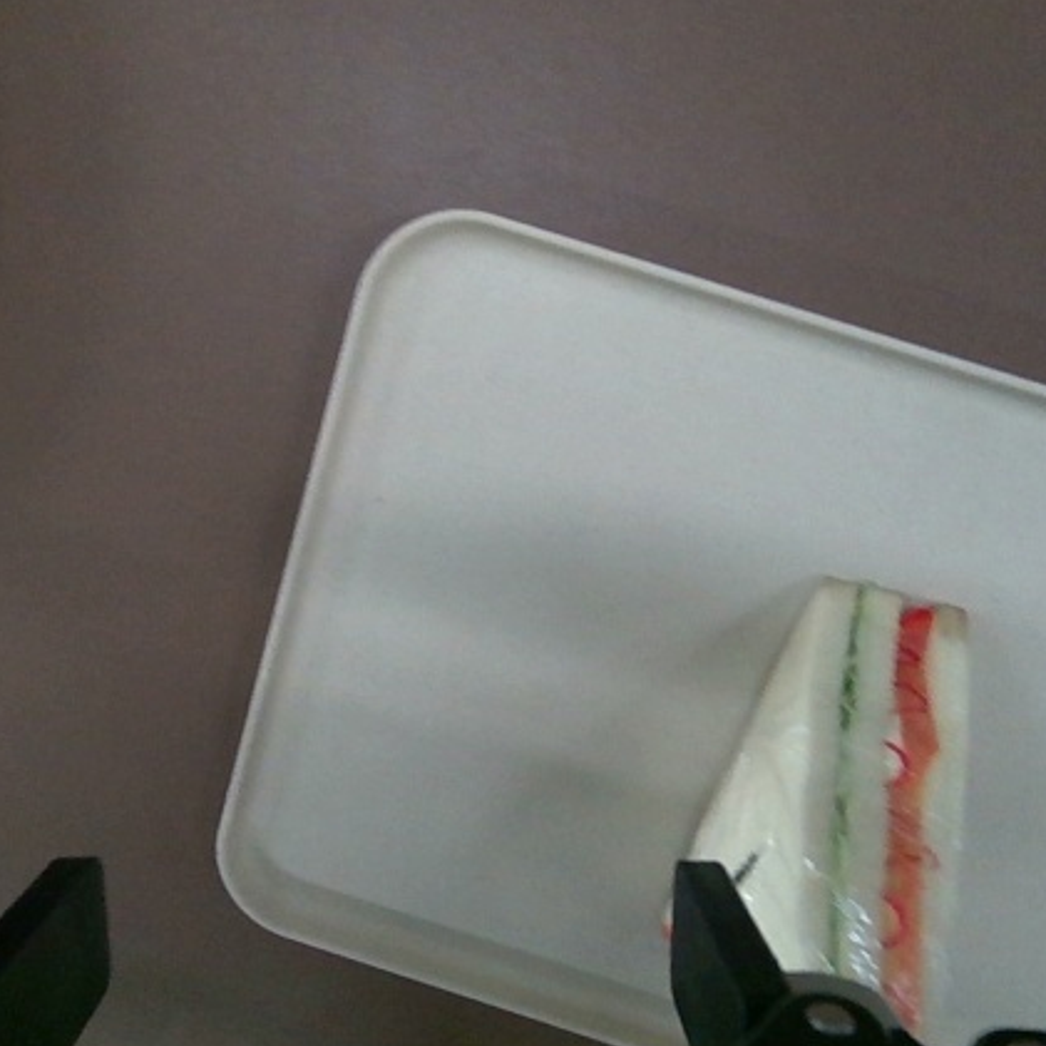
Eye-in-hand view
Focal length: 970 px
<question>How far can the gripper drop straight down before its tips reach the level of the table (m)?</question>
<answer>0.172</answer>
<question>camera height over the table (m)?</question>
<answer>0.317</answer>
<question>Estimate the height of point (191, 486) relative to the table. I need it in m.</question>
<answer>0.000</answer>
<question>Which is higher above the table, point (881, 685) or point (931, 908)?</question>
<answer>point (931, 908)</answer>
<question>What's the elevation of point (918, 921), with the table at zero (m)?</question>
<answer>0.101</answer>
